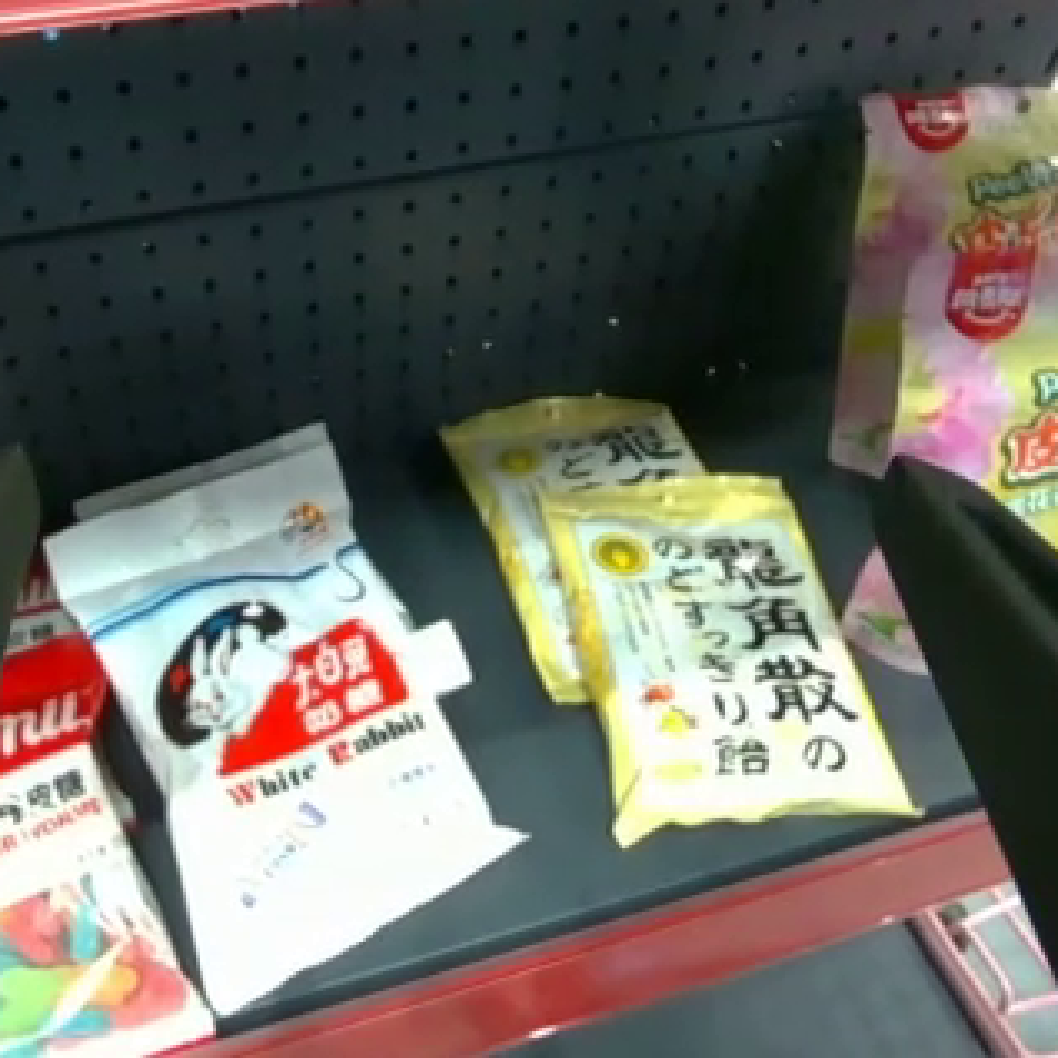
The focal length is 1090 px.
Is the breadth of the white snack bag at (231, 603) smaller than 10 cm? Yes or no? No.
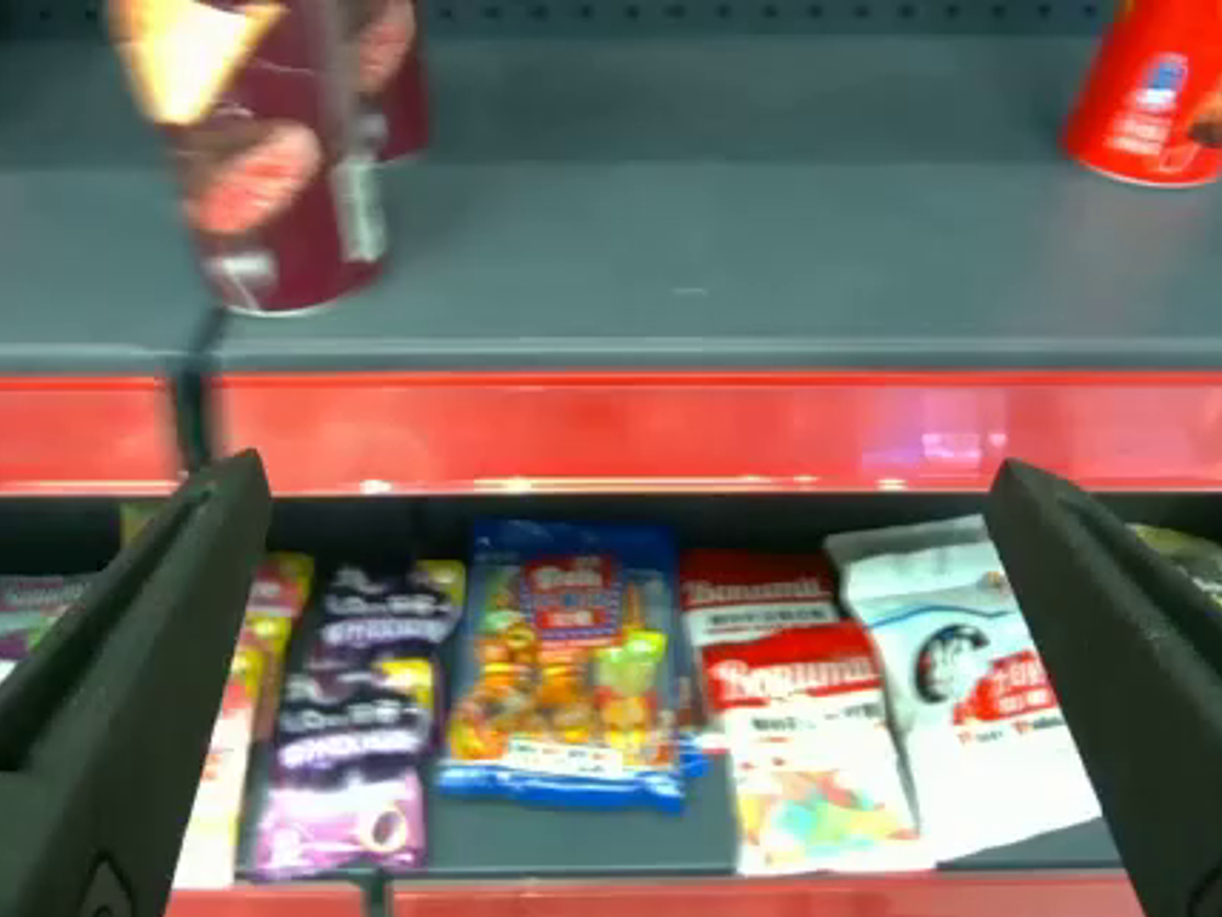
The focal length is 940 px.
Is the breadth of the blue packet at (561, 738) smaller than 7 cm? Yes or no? No.
